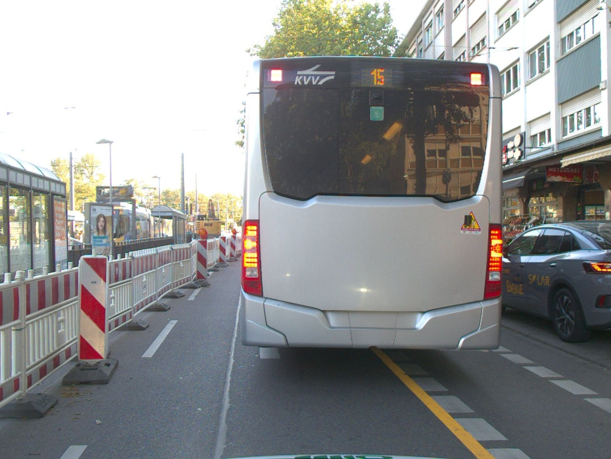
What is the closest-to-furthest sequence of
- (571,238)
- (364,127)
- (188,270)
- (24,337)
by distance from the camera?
(24,337) < (364,127) < (571,238) < (188,270)

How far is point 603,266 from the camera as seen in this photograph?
788 centimetres

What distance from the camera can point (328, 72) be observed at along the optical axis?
5.73 m

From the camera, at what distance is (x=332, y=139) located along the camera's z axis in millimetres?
5721

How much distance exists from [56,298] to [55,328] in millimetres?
329

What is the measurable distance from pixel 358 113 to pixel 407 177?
2.39 ft

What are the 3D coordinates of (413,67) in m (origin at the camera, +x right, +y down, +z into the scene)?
(1.02, -1.46, 5.82)

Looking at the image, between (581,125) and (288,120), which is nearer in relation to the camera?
(288,120)

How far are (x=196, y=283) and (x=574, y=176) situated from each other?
12.5 metres

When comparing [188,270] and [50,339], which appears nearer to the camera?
[50,339]

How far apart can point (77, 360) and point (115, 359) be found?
0.48m

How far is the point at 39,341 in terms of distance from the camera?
5518 millimetres

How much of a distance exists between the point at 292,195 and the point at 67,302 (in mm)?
2576

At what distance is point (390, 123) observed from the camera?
5674 millimetres

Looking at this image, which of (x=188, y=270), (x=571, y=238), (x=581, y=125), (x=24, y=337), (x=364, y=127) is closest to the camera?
(x=24, y=337)

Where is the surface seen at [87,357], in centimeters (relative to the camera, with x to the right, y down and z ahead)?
(-225, 126, 637)

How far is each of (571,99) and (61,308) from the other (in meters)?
19.9

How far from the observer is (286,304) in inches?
225

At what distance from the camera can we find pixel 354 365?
6443mm

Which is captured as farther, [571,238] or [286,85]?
[571,238]

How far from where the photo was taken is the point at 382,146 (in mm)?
5698

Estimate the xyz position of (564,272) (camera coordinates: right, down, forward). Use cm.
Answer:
(359, 57, 852)

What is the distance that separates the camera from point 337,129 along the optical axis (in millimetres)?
5663
